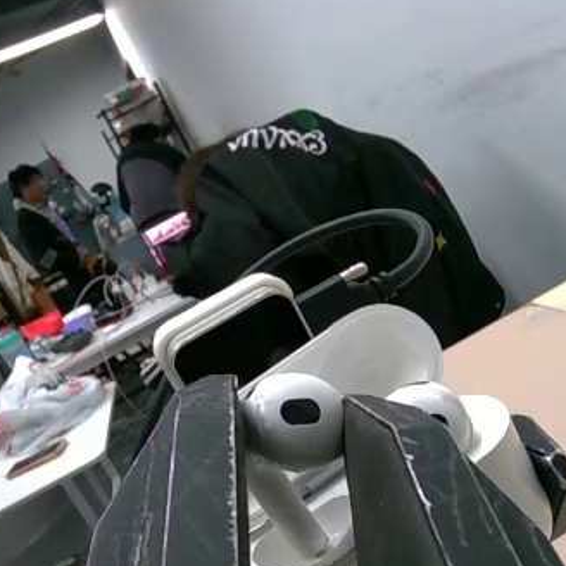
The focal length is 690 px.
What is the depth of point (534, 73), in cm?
113.2
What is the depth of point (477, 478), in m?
0.07
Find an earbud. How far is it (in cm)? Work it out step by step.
Location: (294, 409)
Edge pixels: (292, 373), (292, 470)
Size in pixels = 470 − 373 = 97 px
True size ≈ 1.5 cm
Depth = focal length × true size / size in pixels = 690 × 1.5 / 97 = 10.7 cm
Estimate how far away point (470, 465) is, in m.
0.07
